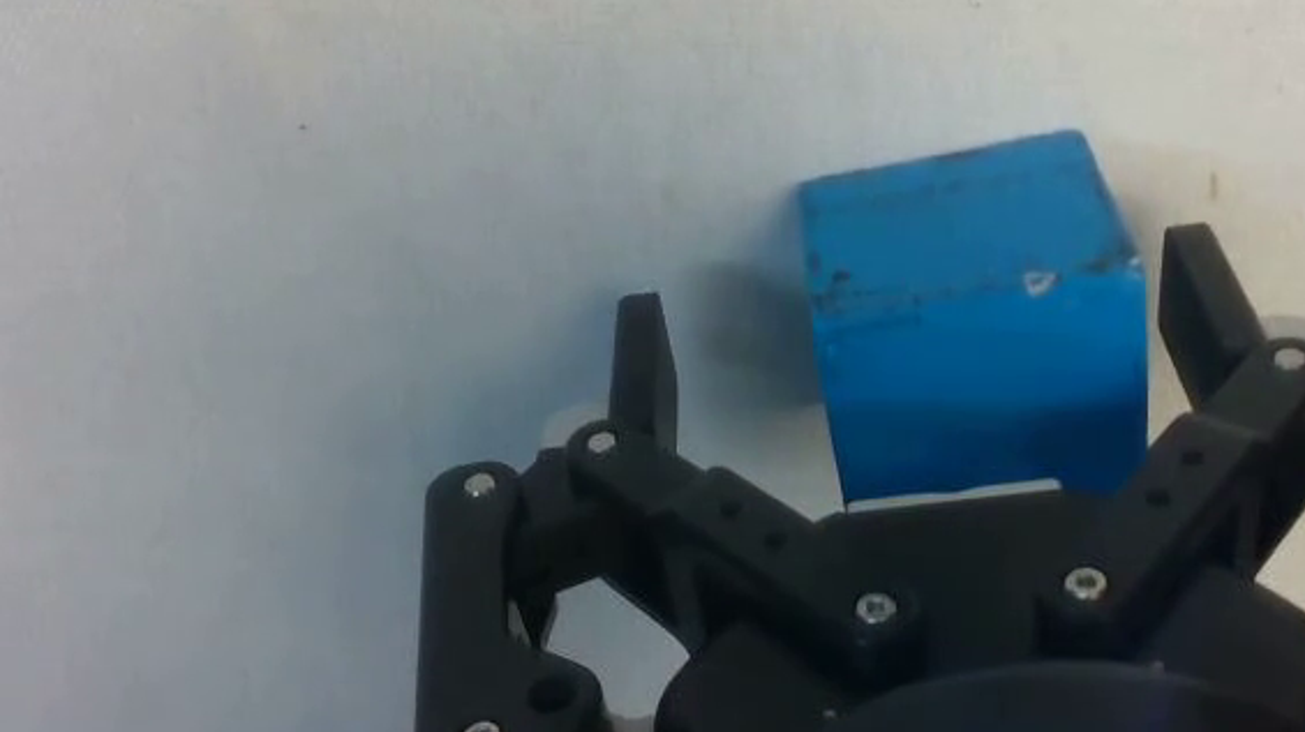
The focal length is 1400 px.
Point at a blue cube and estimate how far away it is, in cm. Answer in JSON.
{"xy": [978, 275], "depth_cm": 21.3}
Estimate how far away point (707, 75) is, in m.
0.237
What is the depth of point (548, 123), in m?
0.242
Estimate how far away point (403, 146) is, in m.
0.244
